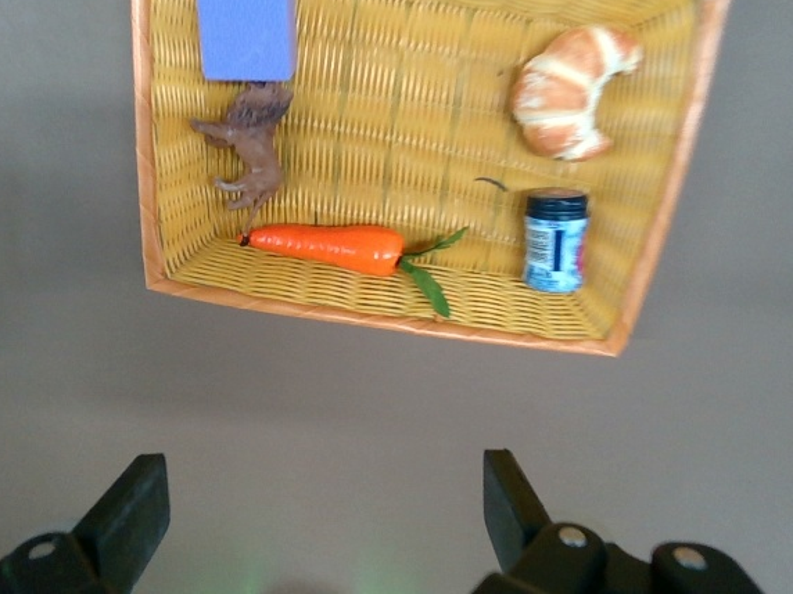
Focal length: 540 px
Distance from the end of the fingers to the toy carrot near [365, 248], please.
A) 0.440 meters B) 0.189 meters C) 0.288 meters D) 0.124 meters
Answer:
C
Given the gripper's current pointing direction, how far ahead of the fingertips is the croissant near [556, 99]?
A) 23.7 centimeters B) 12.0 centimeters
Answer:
A
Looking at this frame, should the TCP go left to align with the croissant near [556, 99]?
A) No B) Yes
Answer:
A
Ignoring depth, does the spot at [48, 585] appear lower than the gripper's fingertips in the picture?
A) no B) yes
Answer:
B
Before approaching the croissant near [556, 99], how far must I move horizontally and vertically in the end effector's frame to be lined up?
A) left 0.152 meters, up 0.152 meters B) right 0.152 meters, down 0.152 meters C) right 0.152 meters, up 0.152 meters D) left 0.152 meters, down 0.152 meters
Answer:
C
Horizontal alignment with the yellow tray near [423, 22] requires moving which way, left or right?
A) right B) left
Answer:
A
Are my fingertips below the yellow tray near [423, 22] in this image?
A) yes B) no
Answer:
A
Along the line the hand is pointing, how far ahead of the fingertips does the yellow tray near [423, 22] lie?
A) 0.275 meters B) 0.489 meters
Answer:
A
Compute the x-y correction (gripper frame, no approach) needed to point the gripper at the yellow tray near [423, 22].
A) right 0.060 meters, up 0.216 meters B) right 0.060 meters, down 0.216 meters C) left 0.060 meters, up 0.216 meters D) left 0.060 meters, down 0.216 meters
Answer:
A
